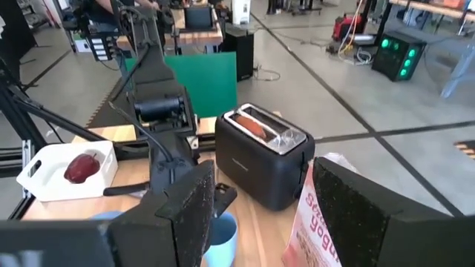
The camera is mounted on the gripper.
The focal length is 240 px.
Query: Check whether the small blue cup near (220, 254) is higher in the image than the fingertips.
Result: No.
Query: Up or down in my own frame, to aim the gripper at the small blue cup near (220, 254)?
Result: You'd move down.
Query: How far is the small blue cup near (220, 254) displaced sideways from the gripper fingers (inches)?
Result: Close to 1.6 inches to the left.
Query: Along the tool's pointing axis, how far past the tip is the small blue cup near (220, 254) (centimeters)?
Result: 23.1 centimeters from the fingertips.
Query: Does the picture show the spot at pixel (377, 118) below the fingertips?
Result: No.
